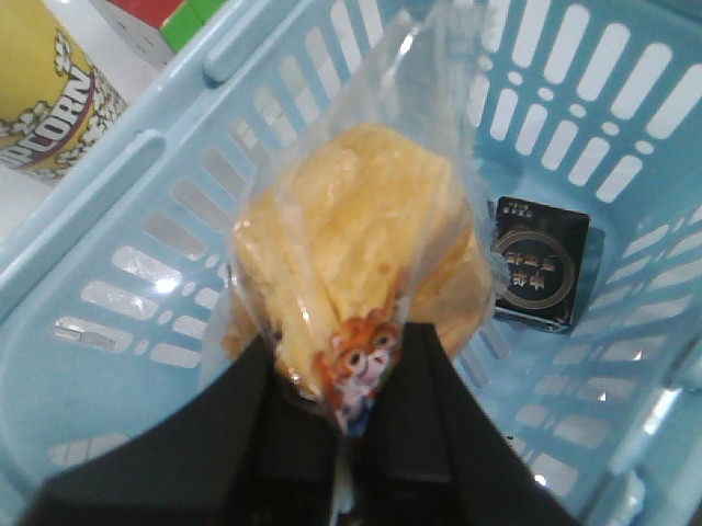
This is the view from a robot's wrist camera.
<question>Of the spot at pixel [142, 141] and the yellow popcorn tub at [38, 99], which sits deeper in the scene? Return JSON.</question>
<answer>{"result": "yellow popcorn tub at [38, 99]"}</answer>
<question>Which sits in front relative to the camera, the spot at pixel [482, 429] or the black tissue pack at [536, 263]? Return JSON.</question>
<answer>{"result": "spot at pixel [482, 429]"}</answer>
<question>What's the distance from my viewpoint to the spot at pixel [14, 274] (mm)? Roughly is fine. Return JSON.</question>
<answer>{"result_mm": 200}</answer>
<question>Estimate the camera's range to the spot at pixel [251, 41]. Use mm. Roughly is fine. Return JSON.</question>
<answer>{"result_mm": 227}</answer>
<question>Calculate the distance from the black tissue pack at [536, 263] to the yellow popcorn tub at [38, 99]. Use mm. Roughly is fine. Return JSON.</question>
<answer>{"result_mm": 308}</answer>
